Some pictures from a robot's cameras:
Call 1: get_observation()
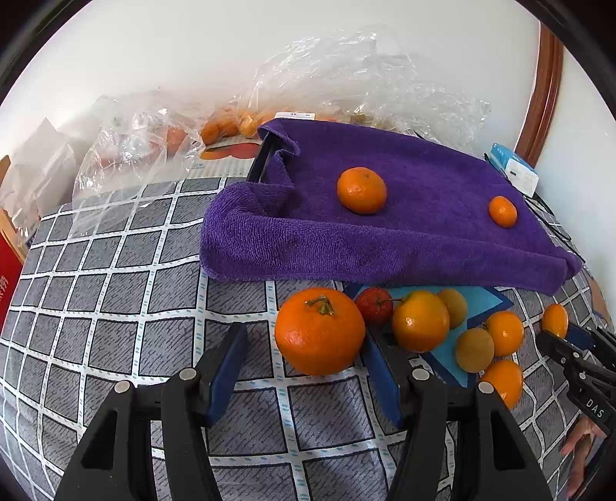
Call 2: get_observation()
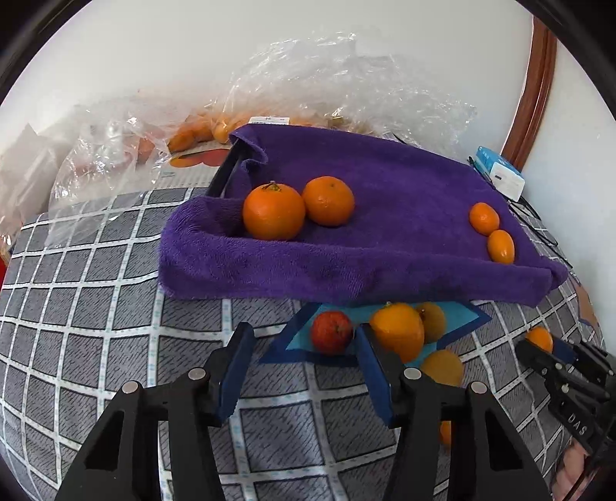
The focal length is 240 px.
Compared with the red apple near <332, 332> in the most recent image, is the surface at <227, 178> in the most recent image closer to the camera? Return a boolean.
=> False
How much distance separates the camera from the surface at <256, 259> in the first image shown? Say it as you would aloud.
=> Thirteen centimetres.
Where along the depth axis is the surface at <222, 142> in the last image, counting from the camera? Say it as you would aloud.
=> Twenty-nine centimetres.
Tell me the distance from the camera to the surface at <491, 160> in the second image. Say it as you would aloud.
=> Thirty-four centimetres.
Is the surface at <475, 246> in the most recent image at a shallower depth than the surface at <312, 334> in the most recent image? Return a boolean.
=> False
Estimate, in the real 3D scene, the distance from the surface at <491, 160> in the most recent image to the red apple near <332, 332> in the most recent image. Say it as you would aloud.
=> Fifty centimetres.
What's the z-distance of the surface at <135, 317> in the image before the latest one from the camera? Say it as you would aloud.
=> Twelve centimetres.
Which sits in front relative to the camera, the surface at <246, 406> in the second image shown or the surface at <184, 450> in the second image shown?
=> The surface at <184, 450> in the second image shown.
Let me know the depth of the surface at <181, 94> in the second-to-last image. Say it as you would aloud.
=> Twenty-nine centimetres.
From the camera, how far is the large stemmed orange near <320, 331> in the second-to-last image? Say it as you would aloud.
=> Nine centimetres.
